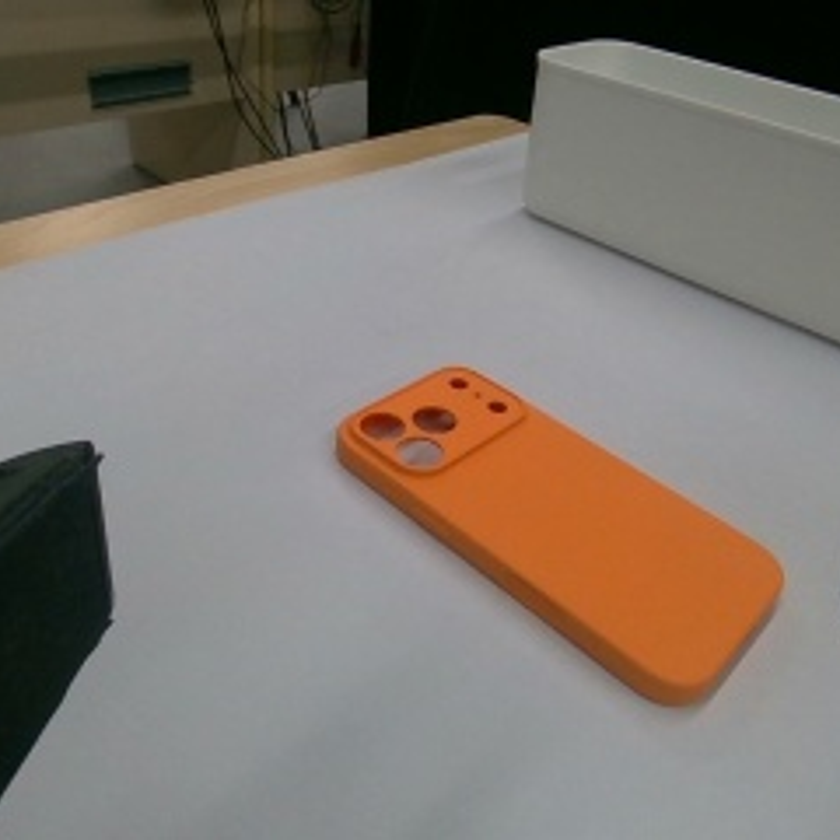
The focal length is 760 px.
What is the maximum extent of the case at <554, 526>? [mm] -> around 148mm
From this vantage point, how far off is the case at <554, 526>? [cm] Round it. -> Estimated at 25cm.
